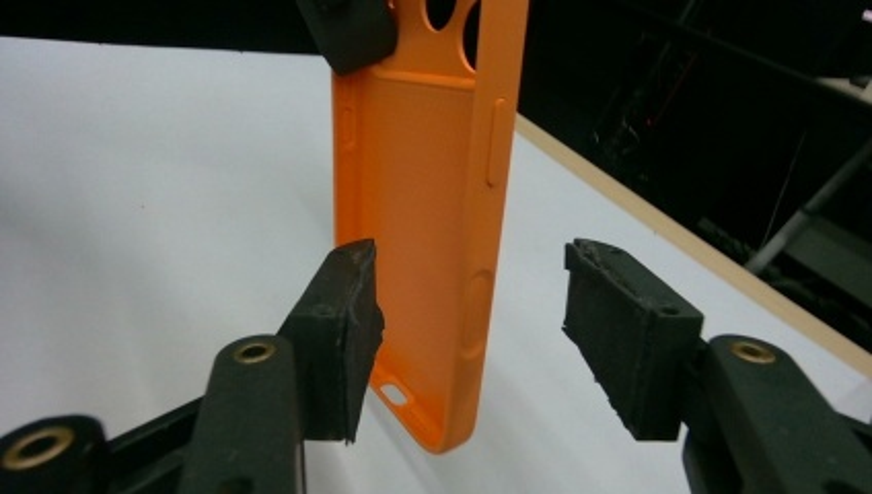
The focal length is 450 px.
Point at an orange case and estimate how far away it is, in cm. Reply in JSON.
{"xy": [422, 108], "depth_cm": 13.1}
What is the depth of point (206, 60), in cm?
44.9
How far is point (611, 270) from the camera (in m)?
0.089
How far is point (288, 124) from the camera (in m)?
0.392
